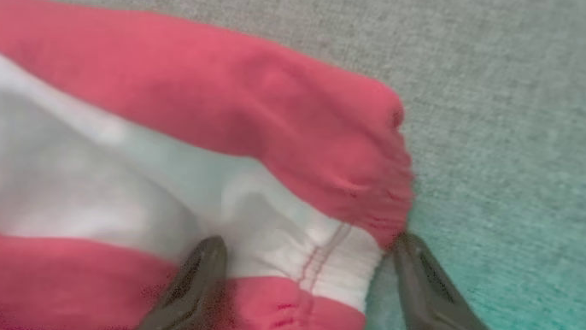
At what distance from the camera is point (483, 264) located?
9.3 centimetres

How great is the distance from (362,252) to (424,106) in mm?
40

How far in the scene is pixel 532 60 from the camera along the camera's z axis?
9.9 centimetres

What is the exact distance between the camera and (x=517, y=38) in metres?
0.10

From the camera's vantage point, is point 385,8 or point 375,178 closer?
point 375,178

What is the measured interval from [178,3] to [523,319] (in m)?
0.13

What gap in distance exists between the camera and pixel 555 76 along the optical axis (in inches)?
3.79

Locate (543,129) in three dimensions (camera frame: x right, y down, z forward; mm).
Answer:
(57, -8, 95)

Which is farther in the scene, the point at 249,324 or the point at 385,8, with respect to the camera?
the point at 385,8

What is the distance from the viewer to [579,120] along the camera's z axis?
0.303ft

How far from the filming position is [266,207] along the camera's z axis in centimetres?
9.3

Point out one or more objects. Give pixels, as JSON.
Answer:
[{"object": "garment", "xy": [98, 88]}]

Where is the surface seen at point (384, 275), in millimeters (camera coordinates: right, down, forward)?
(23, 27, 100)

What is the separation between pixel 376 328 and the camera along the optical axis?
9.8cm

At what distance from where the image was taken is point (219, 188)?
0.09m

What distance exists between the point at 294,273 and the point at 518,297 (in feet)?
0.16

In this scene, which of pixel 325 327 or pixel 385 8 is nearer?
pixel 325 327
